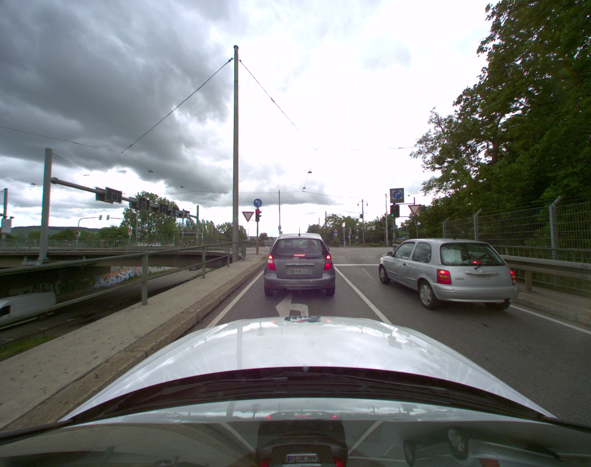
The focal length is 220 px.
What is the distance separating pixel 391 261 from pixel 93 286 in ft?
158

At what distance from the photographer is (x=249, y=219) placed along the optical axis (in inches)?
601

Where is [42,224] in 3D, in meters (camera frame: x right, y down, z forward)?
(-19.19, -0.58, 16.54)

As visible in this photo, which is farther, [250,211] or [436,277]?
[250,211]

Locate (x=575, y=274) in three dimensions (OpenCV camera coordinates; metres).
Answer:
(5.27, 0.80, 4.23)

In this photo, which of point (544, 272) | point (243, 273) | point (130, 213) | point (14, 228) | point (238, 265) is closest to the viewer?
point (544, 272)

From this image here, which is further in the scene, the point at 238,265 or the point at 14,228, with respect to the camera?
the point at 14,228

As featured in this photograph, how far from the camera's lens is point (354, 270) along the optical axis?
9367 millimetres

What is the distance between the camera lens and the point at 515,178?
8965 millimetres

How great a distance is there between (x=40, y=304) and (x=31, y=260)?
22.6 feet

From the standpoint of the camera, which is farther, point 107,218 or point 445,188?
point 107,218

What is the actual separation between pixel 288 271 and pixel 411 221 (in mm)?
49303

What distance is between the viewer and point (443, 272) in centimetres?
396

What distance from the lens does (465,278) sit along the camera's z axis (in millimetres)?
3573

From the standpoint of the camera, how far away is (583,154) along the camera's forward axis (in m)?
6.92

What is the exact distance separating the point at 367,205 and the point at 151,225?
75.6 m

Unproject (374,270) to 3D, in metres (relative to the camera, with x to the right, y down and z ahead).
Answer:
(3.09, 1.57, 9.17)

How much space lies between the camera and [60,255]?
16834 millimetres

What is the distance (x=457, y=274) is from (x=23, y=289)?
4353 centimetres

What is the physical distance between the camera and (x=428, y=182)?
1903 centimetres

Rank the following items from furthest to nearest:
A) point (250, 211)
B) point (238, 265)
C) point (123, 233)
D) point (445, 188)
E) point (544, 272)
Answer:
point (123, 233)
point (445, 188)
point (250, 211)
point (238, 265)
point (544, 272)

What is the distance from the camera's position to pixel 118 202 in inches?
903

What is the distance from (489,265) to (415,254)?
179 centimetres
